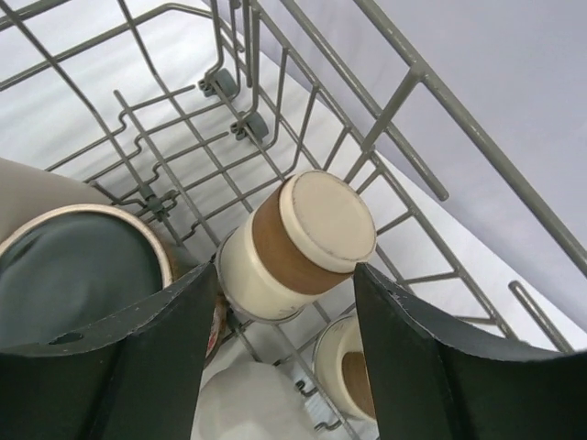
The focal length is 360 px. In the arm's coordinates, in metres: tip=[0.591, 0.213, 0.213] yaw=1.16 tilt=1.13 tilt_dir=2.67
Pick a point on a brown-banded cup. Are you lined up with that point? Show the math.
Brown-banded cup: pixel (298, 243)
Spot straight below the gripper: (272, 283)
Gap right in the image ≈ 0.010 m
Gap up in the image ≈ 0.019 m
Image right, in the arm's axes = (cos(yaw), sin(yaw)) = (cos(1.16), sin(1.16)) = (0.399, 0.917)
Image up, in the arm's axes = (-sin(yaw), cos(yaw)) = (-0.917, 0.399)
Move = gap right · image right + gap up · image up = 0.010 · (0.399, 0.917) + 0.019 · (-0.917, 0.399) = (-0.013, 0.017) m
Goal = tip + move = (0.591, 0.213) + (-0.013, 0.017) = (0.578, 0.230) m
Length of the move = √((-0.013)² + 0.017²) = 0.021 m
Lined up (within 0.02 m)? 0.021 ≥ 0.02, so no
